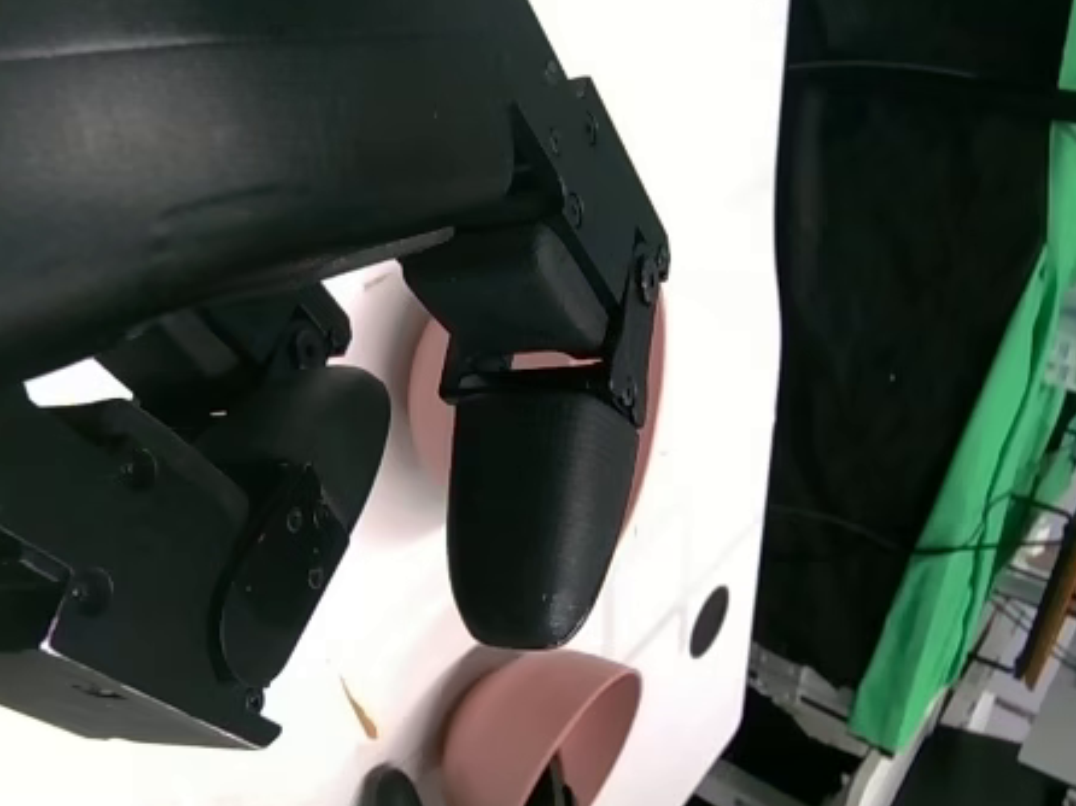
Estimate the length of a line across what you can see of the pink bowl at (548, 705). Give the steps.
Actual size: about 11.9 cm
Edges: (446, 804), (638, 674)
Apparent size = sqrt((638 - 446)^2 + (804 - 674)^2) = 232 px
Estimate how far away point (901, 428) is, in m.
1.016
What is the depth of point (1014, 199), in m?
0.879
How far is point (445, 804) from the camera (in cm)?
44.8
